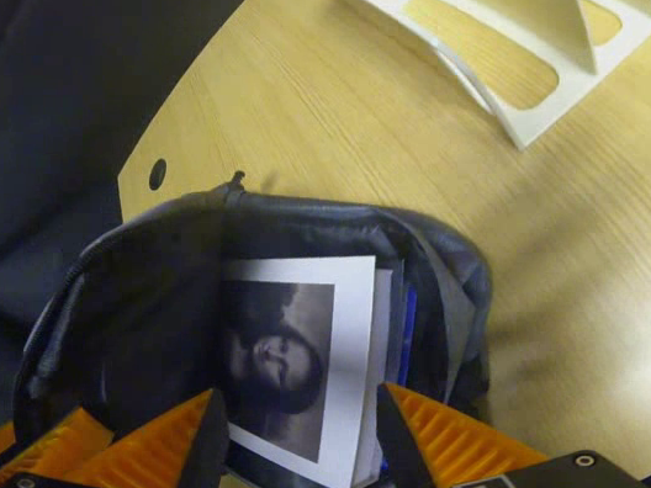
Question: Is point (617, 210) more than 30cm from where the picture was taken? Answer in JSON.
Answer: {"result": false}

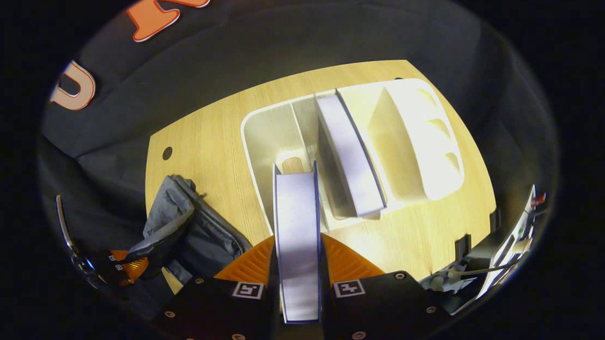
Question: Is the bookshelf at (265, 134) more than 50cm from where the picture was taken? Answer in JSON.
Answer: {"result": false}

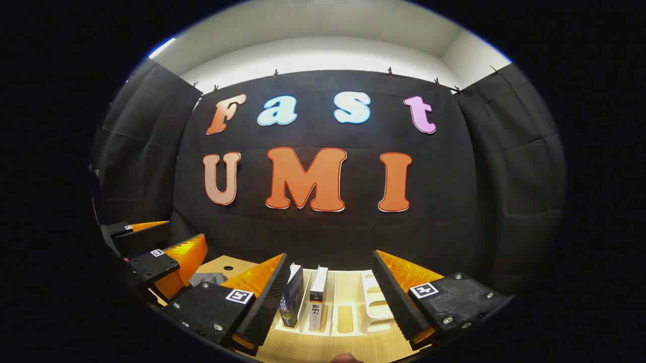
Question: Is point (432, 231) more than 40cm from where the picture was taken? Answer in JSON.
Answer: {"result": true}

